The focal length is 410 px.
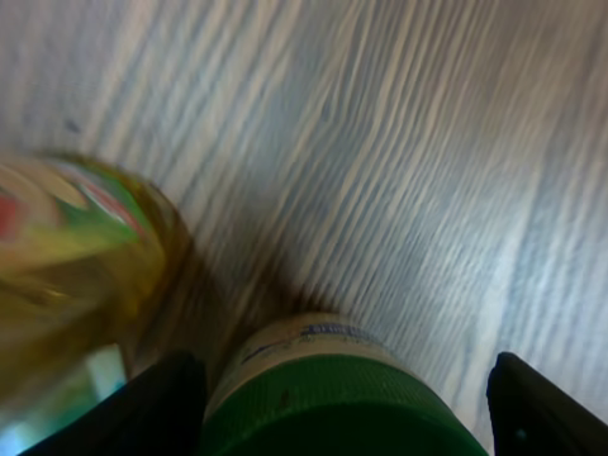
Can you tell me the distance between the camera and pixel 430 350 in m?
0.168

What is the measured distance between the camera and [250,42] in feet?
0.485

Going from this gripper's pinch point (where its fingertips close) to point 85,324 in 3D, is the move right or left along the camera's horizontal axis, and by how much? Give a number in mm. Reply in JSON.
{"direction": "left", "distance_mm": 55}

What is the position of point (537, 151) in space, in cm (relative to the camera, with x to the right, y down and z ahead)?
(9.6, -3.1, 16.0)

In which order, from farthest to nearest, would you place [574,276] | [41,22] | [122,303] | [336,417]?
[574,276], [41,22], [122,303], [336,417]

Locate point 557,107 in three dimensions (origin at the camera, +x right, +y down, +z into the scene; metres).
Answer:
(0.104, -0.049, 0.159)

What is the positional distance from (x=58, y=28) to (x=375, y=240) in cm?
13.1

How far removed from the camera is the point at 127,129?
149mm

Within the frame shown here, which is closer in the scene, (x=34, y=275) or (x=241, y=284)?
(x=34, y=275)

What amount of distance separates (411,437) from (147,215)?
10.0cm

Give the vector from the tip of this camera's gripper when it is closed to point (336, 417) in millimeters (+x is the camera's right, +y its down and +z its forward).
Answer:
(-2, -2, -25)

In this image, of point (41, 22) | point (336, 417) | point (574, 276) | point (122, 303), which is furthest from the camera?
point (574, 276)

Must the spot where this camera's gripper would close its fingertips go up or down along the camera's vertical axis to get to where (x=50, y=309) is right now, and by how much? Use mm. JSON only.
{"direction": "up", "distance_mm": 19}

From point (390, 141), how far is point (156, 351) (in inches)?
4.69

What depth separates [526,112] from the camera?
158mm

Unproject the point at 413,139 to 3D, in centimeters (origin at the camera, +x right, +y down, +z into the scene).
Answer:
(4.3, -3.4, 15.6)

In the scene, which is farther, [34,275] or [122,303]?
[122,303]

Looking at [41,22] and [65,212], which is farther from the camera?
[41,22]

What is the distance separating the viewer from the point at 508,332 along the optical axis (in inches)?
6.67

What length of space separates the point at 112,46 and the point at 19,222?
96 mm

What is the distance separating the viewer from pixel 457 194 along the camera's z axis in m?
0.160

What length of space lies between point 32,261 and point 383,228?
116 millimetres

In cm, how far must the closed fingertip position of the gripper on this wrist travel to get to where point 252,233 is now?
7.4

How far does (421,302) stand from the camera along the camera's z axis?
165mm

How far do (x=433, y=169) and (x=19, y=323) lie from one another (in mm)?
136

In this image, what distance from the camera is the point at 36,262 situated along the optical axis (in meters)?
0.074

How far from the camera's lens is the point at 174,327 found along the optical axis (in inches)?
6.25
